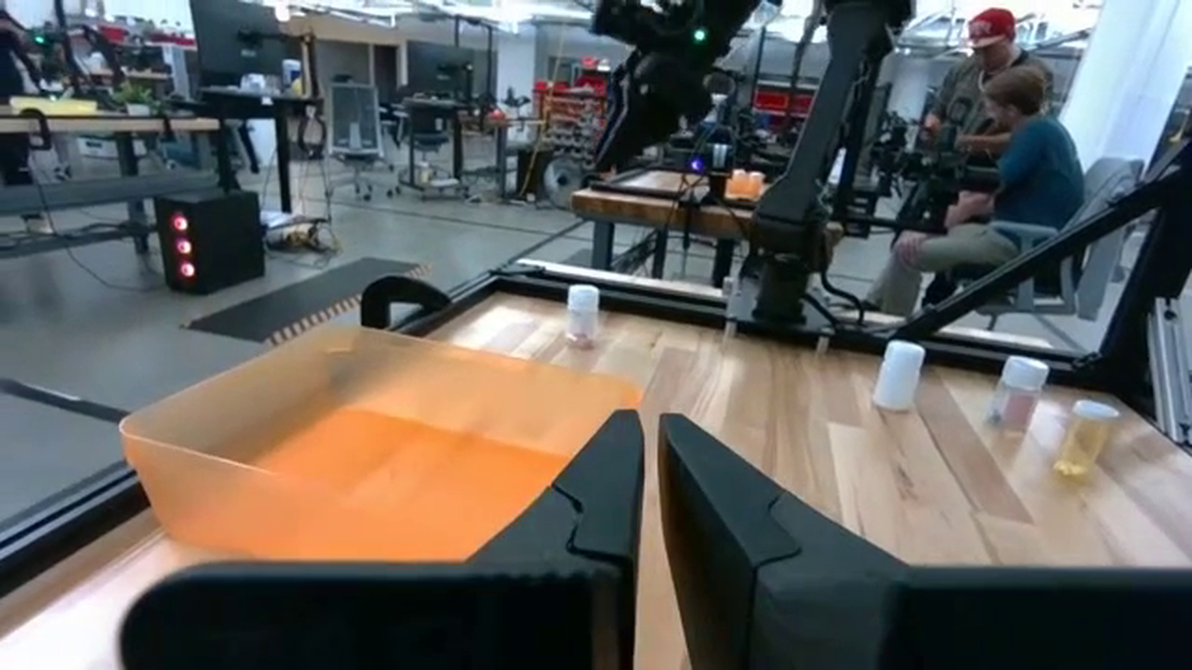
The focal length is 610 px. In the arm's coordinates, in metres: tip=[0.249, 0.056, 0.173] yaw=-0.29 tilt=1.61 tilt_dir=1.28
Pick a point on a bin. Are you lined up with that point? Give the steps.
Bin: at (354, 456)
Where the gripper would land if it went straight down: below the image
Error right in the image: about -0.172 m
Error up in the image: about 0.282 m
Image right, in the arm's axes = (cos(yaw), sin(yaw)) = (cos(-0.29), sin(-0.29)) = (0.958, -0.286)
Image up, in the arm's axes = (-sin(yaw), cos(yaw)) = (0.286, 0.958)
Move = error right * image right + error up * image up = -0.172 * (0.958, -0.286) + 0.282 * (0.286, 0.958) = (-0.084, 0.319) m
Target = tip + move = (0.249, 0.056) + (-0.084, 0.319) = (0.165, 0.375) m
Distance to move = sqrt((-0.084)^2 + 0.319^2) = 0.330 m
Lined up (within 0.02 m)? 0.330 >= 0.02, so no
